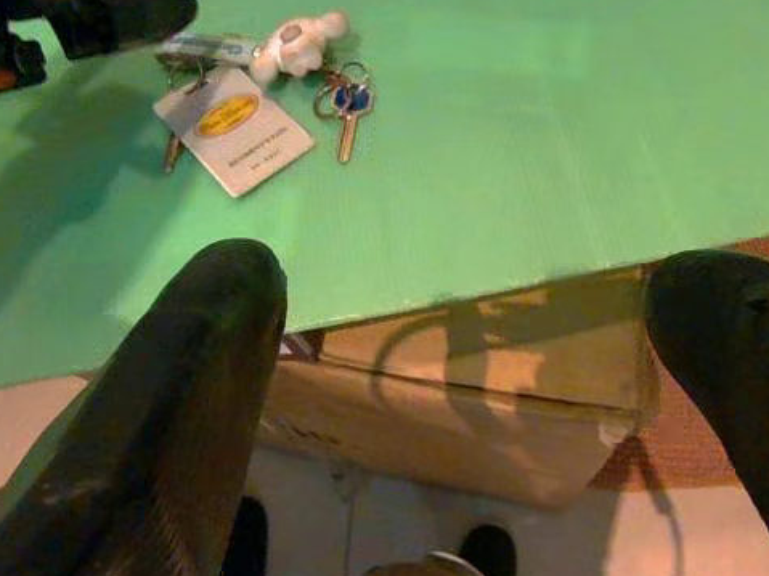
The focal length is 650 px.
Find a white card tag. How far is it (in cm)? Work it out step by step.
Position in the image: (240, 133)
Opposite edges: (197, 158), (265, 96)
Size in pixels = √((265 − 197)² + (158 − 96)²) = 92 px
Real size ≈ 4.8 cm
Distance from the camera = focal length × real size ÷ size in pixels = 650 × 4.8 ÷ 92 = 33.9 cm
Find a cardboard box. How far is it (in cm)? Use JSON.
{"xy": [508, 397], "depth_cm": 30.2}
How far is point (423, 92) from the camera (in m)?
0.334
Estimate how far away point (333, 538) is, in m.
0.740
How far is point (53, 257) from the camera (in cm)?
31.2
